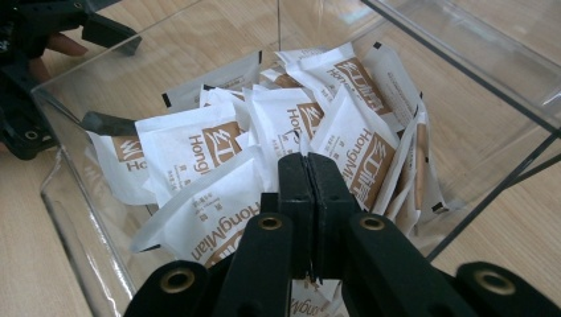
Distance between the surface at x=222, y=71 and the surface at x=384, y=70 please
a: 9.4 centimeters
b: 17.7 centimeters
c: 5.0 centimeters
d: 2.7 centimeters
a: 9.4 centimeters
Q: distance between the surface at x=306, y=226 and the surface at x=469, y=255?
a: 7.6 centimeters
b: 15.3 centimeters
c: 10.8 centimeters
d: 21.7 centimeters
b: 15.3 centimeters
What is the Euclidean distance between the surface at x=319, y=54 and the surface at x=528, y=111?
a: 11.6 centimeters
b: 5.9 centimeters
a: 11.6 centimeters
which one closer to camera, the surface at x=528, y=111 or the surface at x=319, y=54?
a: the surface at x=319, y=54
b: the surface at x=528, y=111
b: the surface at x=528, y=111
